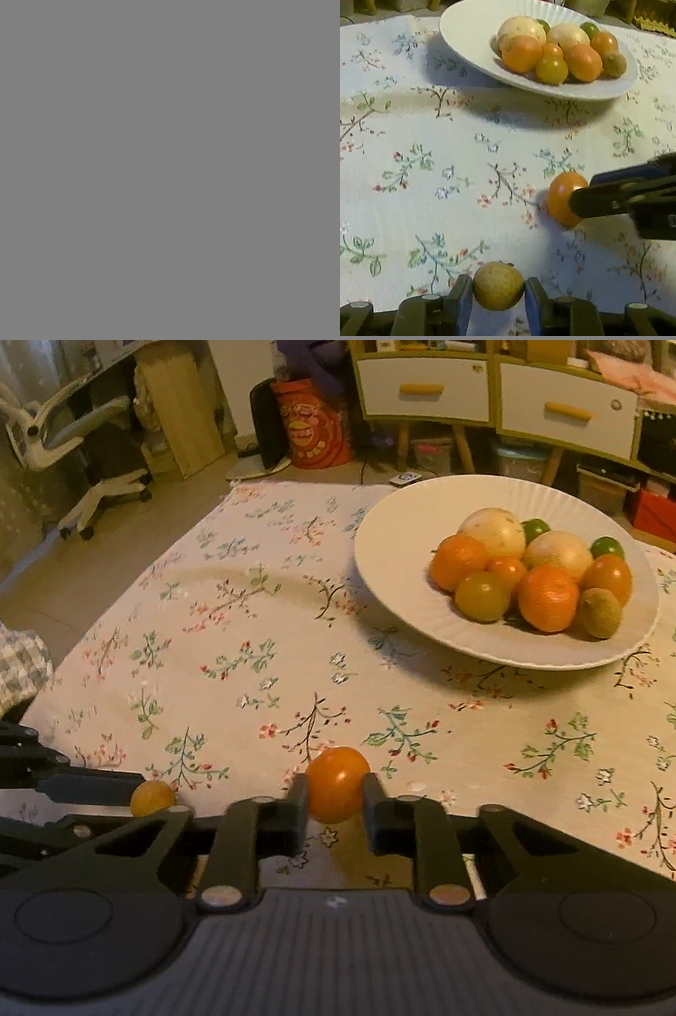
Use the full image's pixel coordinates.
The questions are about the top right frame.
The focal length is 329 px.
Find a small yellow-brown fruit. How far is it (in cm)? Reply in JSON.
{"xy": [498, 286], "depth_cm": 14.8}
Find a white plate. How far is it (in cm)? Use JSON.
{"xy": [472, 35], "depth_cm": 30.8}
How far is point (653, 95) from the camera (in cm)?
34.4
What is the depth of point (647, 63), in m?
0.39
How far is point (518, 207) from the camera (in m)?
0.23
